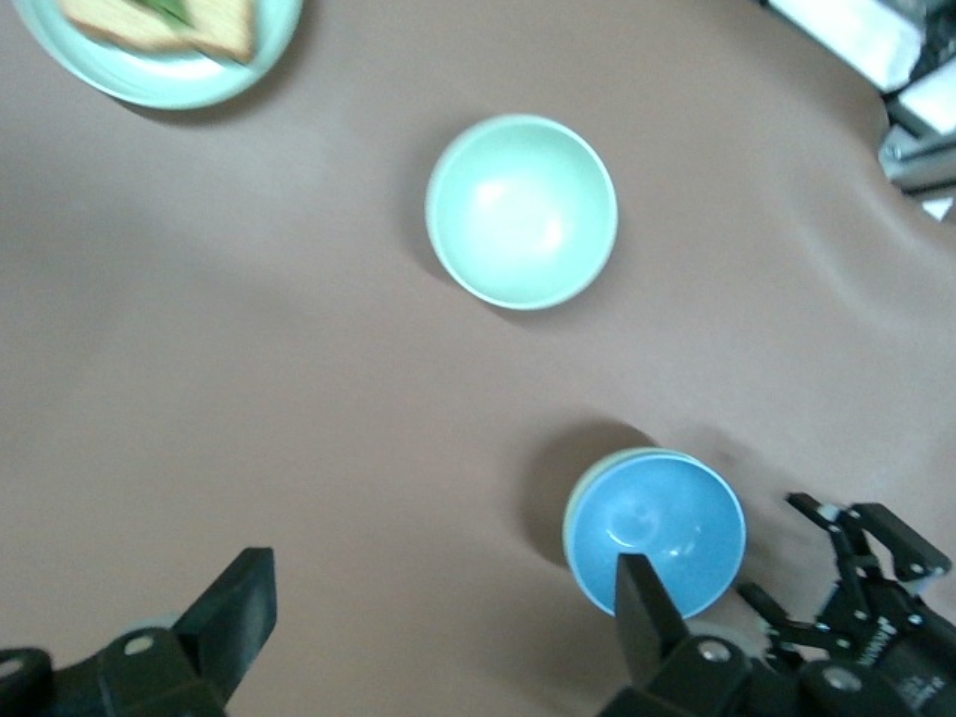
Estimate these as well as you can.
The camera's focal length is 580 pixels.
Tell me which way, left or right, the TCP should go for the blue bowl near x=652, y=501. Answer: right
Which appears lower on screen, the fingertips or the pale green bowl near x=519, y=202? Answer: the fingertips
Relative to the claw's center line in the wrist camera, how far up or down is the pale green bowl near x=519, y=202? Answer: 6.4 inches up
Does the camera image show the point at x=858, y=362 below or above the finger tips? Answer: above
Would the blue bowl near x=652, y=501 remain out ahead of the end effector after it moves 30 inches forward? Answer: no
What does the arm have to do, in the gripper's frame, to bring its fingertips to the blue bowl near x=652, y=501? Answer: 6.0 inches right / 3.2 inches down / 12.4 inches forward
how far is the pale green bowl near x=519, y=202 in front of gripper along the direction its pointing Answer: 12.1 inches
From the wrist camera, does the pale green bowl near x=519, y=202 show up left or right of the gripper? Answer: right
